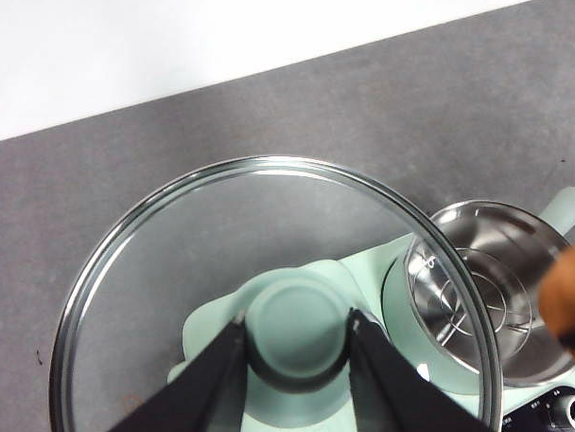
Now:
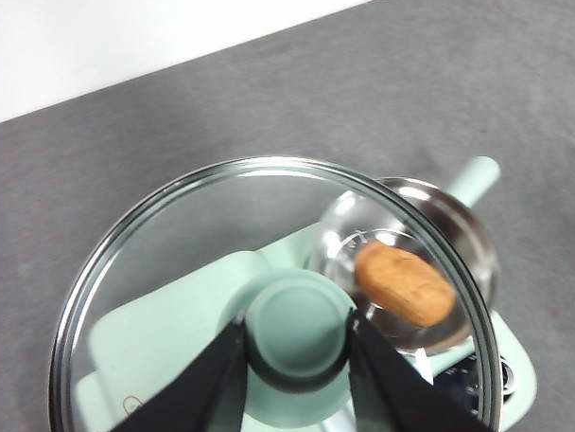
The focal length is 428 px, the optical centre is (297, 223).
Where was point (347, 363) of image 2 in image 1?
on the gripper
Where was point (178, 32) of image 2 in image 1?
[268, 42]
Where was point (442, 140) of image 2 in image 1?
[520, 166]
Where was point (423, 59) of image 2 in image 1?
[503, 83]
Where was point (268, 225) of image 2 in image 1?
[342, 236]
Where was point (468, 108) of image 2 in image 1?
[548, 136]
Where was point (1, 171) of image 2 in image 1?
[94, 162]
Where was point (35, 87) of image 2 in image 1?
[132, 85]
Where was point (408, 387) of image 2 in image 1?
on the gripper
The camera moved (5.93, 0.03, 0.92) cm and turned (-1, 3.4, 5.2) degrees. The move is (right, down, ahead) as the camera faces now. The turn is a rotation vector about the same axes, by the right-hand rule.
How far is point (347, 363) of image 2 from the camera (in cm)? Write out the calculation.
Match in image 1: it moves with the camera, so can't triangulate
Depth ~ 10.8 cm
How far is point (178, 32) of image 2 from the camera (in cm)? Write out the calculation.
Match in image 1: (268, 42)
Lens distortion: small
With the camera's turn undone = (268, 42) rotated by (1, -3.4, -5.2) degrees = (225, 36)
Disparity in x = 225 - 178 = 47 px
Pixels from centre = 225 - 297 = -72 px
Depth = (focal length * move right - pixels from centre * move ahead) / disparity = (428 * 5.93 - (-72) * 0.92) / 47 = (2538.04 - (-66.24)) / 47 = 2604.28 / 47 = 55.4 cm
